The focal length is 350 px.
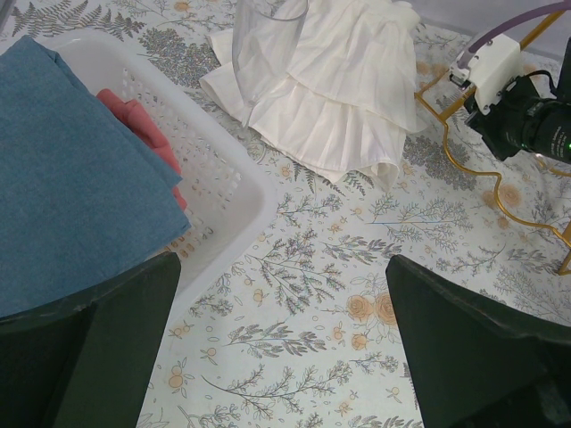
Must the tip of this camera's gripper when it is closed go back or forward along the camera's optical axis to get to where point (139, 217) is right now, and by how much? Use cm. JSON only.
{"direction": "forward", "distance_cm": 15.4}

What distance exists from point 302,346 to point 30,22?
20.41 inches

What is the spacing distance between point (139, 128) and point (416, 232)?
0.358 metres

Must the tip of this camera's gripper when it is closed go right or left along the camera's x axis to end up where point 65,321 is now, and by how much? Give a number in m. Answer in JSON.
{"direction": "left", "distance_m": 0.046}

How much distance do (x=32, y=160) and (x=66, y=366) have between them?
0.258 m

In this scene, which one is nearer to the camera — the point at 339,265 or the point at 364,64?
the point at 339,265

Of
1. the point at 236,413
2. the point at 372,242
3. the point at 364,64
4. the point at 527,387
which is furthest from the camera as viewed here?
the point at 364,64

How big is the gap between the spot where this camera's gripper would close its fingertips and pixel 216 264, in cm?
14.1

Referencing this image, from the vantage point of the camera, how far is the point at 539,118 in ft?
1.190

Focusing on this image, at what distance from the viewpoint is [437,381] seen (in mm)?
101

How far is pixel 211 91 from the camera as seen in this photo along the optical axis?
0.454m

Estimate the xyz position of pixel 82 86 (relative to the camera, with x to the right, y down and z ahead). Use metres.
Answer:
(-0.173, -0.112, 0.290)

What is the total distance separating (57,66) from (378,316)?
15.63 inches

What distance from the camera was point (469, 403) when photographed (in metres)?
0.083

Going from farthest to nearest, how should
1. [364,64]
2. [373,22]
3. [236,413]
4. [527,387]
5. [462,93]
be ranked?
[462,93], [373,22], [364,64], [236,413], [527,387]

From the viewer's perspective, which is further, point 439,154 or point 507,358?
point 439,154

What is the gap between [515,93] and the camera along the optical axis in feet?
1.277

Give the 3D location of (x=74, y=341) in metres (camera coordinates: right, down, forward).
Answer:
(-0.049, 0.028, 0.079)

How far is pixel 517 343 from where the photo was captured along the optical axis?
0.216 ft

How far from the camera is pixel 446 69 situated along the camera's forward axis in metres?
0.601

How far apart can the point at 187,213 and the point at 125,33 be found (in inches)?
10.88

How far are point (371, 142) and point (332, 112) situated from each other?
6.9cm

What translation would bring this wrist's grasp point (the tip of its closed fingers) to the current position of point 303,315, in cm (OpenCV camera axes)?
(2.2, 8.9, 23.9)

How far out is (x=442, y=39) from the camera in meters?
0.629

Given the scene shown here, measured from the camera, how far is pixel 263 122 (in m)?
0.438

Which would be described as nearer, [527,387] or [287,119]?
[527,387]

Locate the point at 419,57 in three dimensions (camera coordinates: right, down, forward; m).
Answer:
(0.228, -0.279, 0.594)
